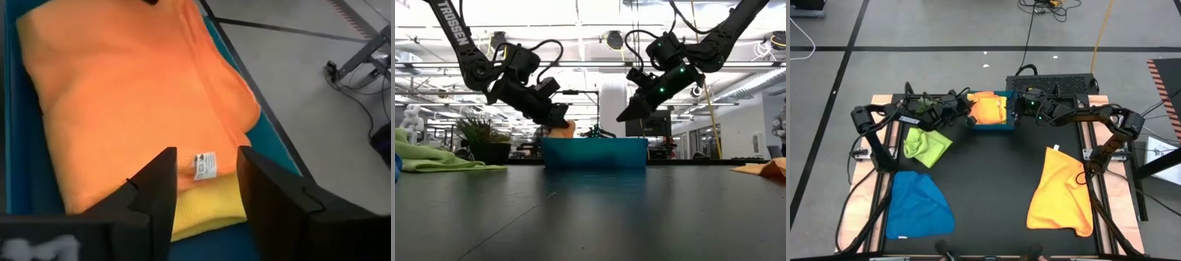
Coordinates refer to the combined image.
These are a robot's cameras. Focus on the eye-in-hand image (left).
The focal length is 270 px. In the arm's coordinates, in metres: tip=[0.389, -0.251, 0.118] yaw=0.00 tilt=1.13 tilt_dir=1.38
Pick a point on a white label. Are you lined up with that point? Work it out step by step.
White label: pixel (204, 163)
Where the gripper would land, going straight down: (134, 240)
Gap right in the image ≈ 0.041 m
Gap up in the image ≈ 0.051 m
Image right, in the arm's axes = (cos(yaw), sin(yaw)) = (cos(0.00), sin(0.00)) = (1.000, 0.000)
Image up, in the arm's axes = (-sin(yaw), cos(yaw)) = (0.000, 1.000)
Move = gap right × image right + gap up × image up = 0.041 × (1.000, 0.000) + 0.051 × (0.000, 1.000) = (0.041, 0.051) m
Target = tip + move = (0.389, -0.251) + (0.041, 0.051) = (0.430, -0.200) m
Distance to move = √(0.041² + 0.051²) = 0.065 m
Lined up (within 0.02 m)? 0.065 ≥ 0.02, so no
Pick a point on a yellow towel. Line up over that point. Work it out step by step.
Yellow towel: pixel (206, 200)
Where the gripper would land, going straight down: (134, 240)
Gap right in the image ≈ 0.046 m
Gap up in the image ≈ 0.026 m
Image right, in the arm's axes = (cos(yaw), sin(yaw)) = (cos(0.00), sin(0.00)) = (1.000, 0.000)
Image up, in the arm's axes = (-sin(yaw), cos(yaw)) = (0.000, 1.000)
Move = gap right × image right + gap up × image up = 0.046 × (1.000, 0.000) + 0.026 × (0.000, 1.000) = (0.046, 0.026) m
Target = tip + move = (0.389, -0.251) + (0.046, 0.026) = (0.435, -0.225) m
Distance to move = √(0.046² + 0.026²) = 0.053 m
Lined up before the move (within 0.02 m)? 0.053 ≥ 0.02, so no
